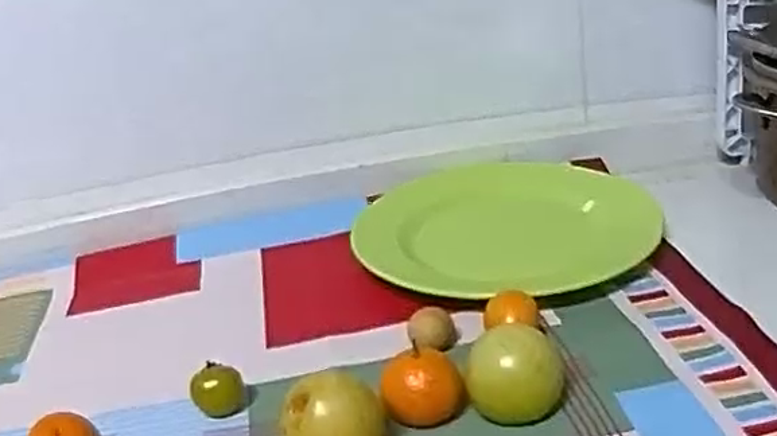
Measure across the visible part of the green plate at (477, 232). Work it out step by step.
True size ~ 22.1 cm
Edge pixels: (351, 238), (662, 221)
Size in pixels = sqrt((662 - 351)**2 + (238 - 221)**2) = 311 px
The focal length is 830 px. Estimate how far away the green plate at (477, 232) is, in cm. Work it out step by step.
Distance from the camera = focal length * true size / size in pixels = 830 * 22.1 / 311 = 59.0 cm
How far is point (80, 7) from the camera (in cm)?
57.2
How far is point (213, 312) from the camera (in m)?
0.56
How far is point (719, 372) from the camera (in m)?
0.43
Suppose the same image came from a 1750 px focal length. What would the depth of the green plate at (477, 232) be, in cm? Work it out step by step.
Distance from the camera = focal length * true size / size in pixels = 1750 * 22.1 / 311 = 124.4 cm
